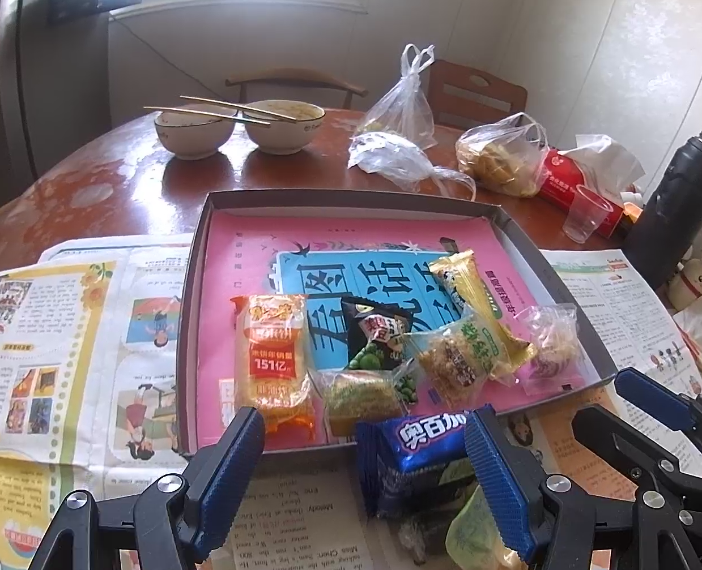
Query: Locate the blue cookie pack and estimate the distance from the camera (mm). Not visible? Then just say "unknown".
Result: x=415, y=461, 131 mm
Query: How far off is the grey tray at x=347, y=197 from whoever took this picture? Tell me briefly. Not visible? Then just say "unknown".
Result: I'd estimate 326 mm.
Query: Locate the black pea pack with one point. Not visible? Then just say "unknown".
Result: x=375, y=339
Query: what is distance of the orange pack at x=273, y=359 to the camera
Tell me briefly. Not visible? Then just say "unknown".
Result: That's 184 mm.
